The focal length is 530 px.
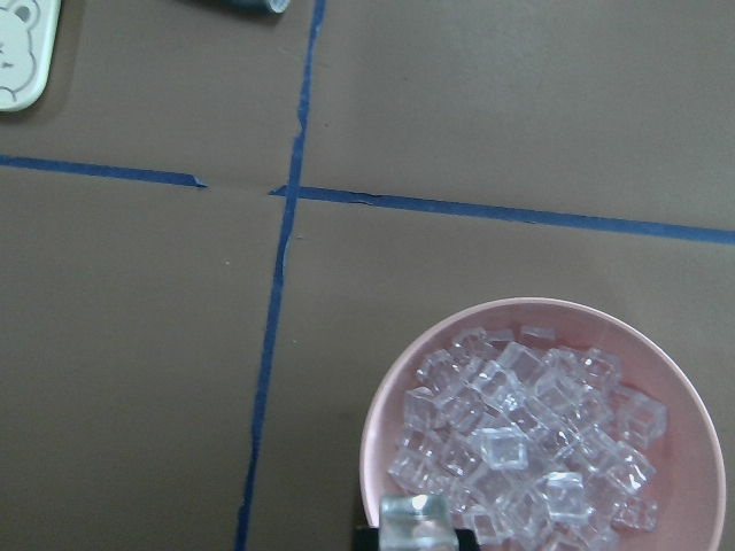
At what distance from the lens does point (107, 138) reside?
462 millimetres

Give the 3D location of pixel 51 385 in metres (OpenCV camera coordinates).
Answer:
(-0.269, 0.094, 0.448)

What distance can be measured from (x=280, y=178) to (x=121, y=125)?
15.3cm

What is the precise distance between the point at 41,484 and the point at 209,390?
16.5 cm

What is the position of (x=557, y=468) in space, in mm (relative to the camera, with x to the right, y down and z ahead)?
(119, 123, 334)

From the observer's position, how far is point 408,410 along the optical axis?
36.7 cm

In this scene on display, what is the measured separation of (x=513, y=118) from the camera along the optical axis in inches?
16.56

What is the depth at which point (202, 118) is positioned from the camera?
45.3cm

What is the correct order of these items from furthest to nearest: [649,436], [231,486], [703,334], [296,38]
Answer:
[296,38], [231,486], [703,334], [649,436]

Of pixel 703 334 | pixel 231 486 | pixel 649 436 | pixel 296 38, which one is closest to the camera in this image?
pixel 649 436

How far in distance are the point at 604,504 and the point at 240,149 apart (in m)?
0.375

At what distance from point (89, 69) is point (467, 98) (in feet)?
1.095

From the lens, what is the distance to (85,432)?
441 millimetres

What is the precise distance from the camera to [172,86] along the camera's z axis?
459 mm

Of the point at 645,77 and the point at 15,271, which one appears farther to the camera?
the point at 15,271

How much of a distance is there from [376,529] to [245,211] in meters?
0.332

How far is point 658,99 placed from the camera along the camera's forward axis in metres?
0.408

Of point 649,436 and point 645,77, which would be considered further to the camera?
point 645,77

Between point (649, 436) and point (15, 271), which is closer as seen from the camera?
point (649, 436)

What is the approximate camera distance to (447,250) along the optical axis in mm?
418

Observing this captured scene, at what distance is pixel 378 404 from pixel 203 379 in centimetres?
17.8

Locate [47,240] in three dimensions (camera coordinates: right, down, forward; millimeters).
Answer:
(-279, -29, 461)

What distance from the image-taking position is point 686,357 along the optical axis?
38.9 centimetres
